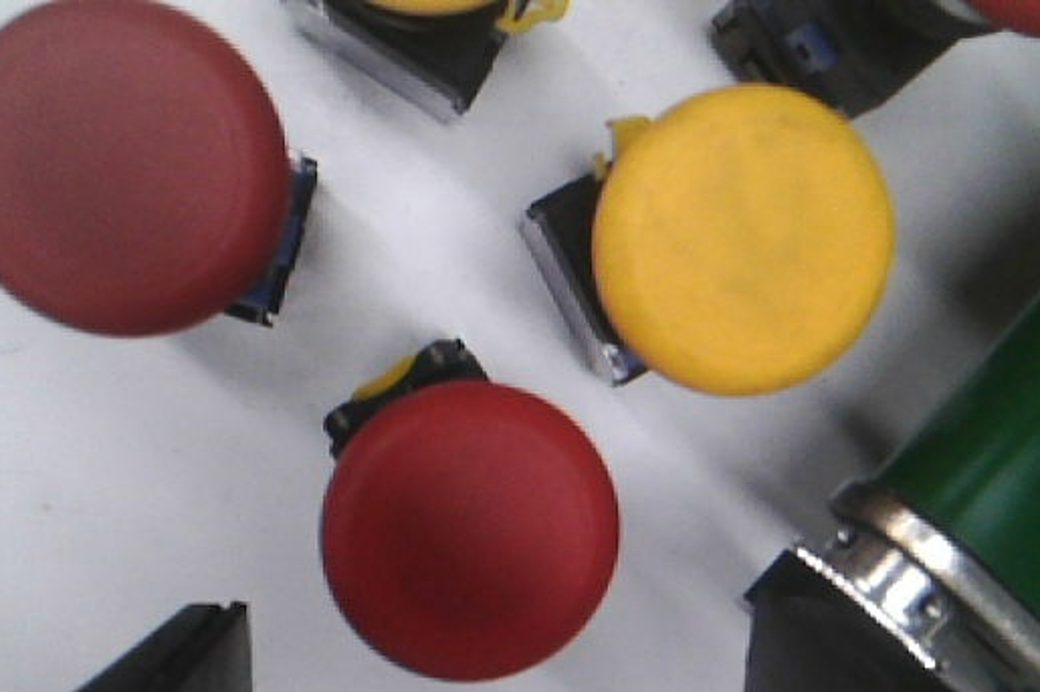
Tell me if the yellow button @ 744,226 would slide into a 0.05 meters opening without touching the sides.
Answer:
yes
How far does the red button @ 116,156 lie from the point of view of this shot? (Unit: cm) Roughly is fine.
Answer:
11 centimeters from the camera.
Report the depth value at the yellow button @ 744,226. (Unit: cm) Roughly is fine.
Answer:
It's roughly 13 centimeters from the lens.
